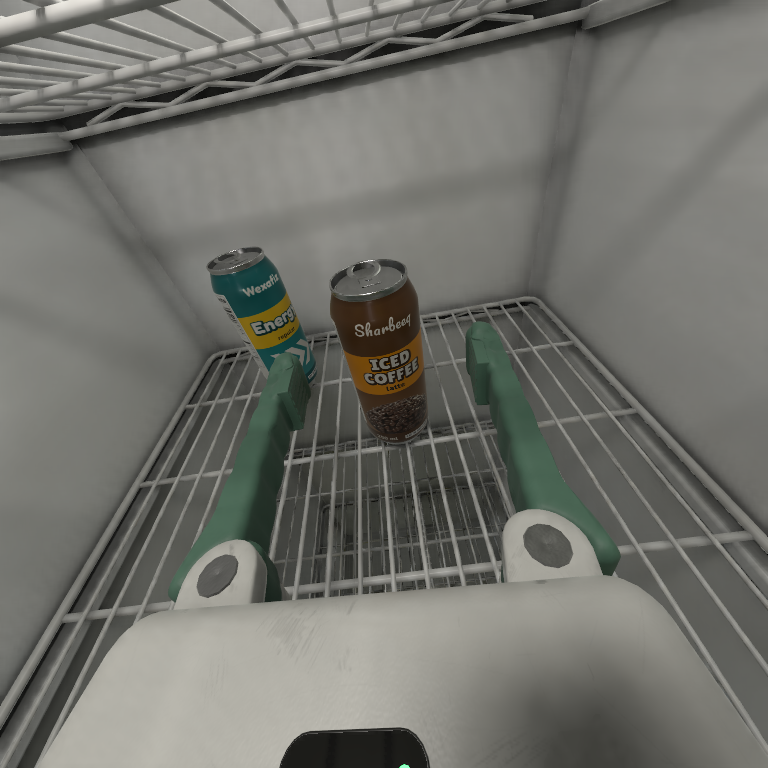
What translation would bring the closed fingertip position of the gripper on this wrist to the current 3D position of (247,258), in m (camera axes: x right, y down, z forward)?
(-0.106, -0.085, 0.051)

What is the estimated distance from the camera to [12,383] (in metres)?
0.190

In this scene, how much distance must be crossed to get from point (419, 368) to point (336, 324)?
0.061 m

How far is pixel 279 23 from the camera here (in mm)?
211

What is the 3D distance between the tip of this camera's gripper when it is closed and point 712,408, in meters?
0.203

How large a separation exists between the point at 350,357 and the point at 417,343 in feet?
0.137

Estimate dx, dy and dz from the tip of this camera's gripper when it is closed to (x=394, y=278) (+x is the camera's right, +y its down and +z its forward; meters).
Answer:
(0.006, -0.045, -0.015)

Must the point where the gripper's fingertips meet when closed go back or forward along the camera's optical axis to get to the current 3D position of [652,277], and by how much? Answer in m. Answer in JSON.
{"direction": "forward", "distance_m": 0.028}

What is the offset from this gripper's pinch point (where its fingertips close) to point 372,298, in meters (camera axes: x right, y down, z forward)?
(-0.006, -0.031, -0.027)

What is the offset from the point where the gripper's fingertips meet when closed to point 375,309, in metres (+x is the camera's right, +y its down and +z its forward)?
(-0.004, -0.026, -0.025)

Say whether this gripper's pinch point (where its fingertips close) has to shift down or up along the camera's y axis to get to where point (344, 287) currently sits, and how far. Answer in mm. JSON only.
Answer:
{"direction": "up", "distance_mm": 41}

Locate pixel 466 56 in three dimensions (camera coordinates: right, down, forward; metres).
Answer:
(0.064, -0.255, 0.228)

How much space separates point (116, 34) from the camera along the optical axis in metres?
0.210

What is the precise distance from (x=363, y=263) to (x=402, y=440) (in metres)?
0.130

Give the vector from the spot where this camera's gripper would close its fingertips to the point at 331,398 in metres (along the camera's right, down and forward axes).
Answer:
(-0.085, 0.036, 0.300)

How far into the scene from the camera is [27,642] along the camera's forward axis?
0.581 ft

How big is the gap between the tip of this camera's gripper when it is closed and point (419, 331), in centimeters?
2.9

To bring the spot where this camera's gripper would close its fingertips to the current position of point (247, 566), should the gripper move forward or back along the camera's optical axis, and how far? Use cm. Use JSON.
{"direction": "back", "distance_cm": 10.6}

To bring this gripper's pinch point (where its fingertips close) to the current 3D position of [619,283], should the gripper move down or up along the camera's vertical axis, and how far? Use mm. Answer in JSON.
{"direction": "up", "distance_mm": 68}

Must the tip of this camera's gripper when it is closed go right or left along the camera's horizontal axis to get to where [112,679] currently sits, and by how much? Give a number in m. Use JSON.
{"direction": "left", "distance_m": 0.044}
